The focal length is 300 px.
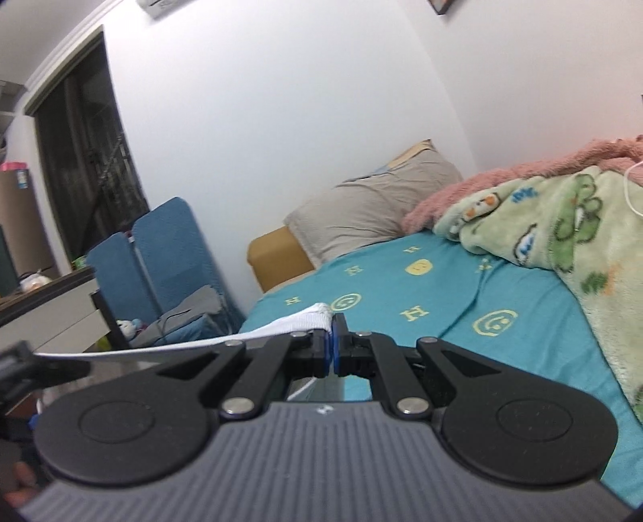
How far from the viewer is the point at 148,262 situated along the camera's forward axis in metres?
1.276

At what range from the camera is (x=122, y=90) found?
1.149m

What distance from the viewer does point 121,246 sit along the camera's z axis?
126.9 centimetres

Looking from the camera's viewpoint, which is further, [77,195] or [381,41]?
[77,195]

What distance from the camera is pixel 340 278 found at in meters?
0.866

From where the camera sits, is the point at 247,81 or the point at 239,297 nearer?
the point at 247,81

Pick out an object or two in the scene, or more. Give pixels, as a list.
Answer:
- white garment (309, 317)

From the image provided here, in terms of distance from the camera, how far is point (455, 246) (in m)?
0.735

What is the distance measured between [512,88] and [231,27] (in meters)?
1.258

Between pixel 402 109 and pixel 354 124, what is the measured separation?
0.226 meters

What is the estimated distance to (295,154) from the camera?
4.024 feet

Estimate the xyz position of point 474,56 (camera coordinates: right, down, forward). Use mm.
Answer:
(530, -696, 819)

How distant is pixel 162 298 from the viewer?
4.265ft

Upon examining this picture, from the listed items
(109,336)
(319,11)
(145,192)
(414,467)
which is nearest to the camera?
(414,467)

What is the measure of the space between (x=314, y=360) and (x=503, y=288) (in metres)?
0.491

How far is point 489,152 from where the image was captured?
1069 millimetres

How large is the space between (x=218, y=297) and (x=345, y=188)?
67.9 cm

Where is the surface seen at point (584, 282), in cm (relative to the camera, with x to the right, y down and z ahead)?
(34.1, 4.3, 28.6)
